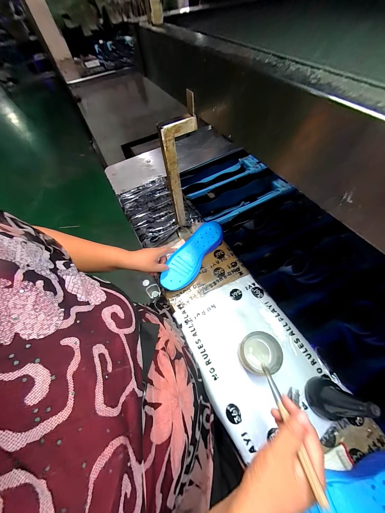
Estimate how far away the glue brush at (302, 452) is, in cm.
25.2
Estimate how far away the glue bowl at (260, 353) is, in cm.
40.6
